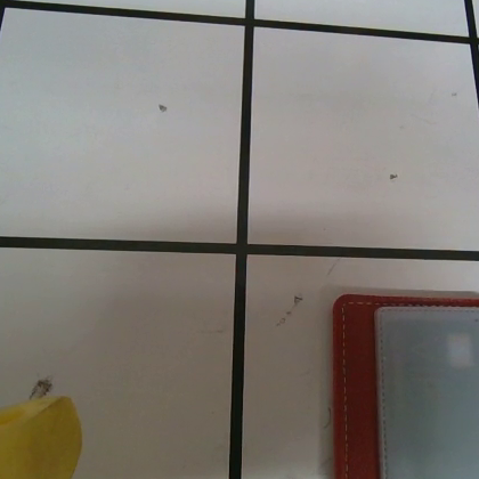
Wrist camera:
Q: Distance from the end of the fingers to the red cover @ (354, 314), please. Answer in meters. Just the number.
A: 0.069
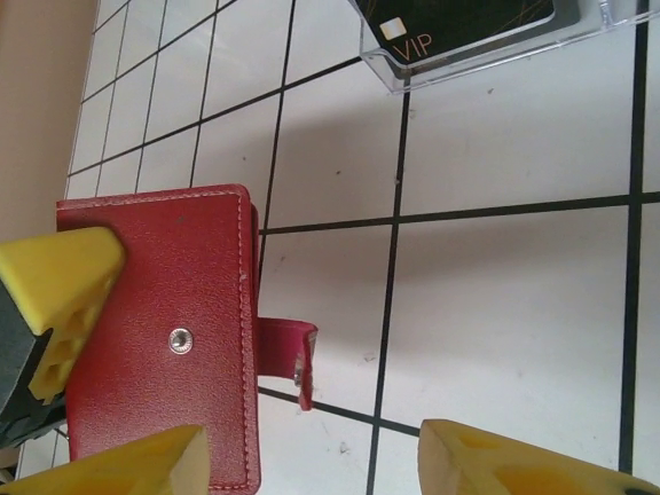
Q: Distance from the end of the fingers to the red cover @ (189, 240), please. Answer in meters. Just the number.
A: 0.085
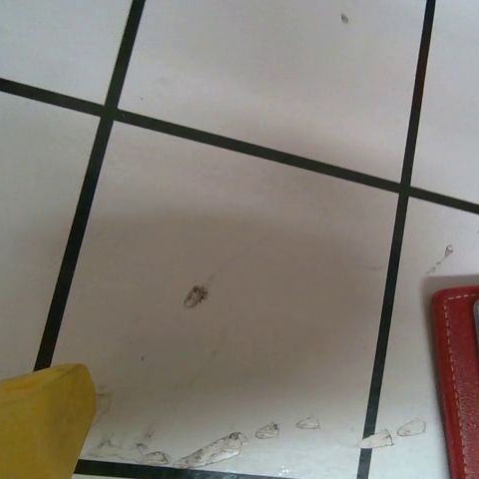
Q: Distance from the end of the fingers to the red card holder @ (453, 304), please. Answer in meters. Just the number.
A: 0.072
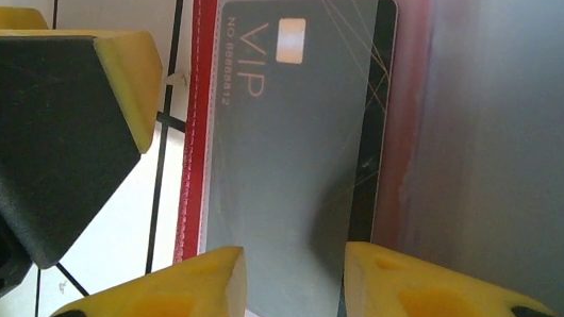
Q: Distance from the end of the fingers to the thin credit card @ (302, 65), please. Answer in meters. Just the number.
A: 0.047
